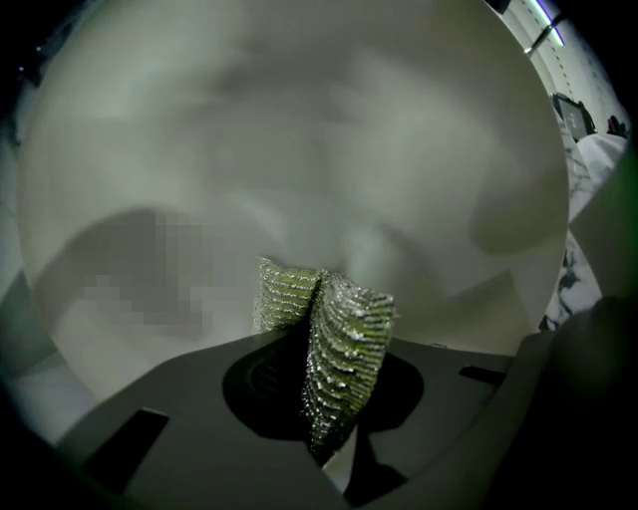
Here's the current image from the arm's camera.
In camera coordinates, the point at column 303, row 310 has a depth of 96 millimetres.
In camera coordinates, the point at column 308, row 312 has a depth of 95 millimetres.
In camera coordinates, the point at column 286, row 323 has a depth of 97 millimetres.
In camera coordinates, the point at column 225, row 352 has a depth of 61 millimetres.
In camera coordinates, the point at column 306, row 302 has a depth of 96 millimetres.
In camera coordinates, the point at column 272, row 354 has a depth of 66 millimetres.
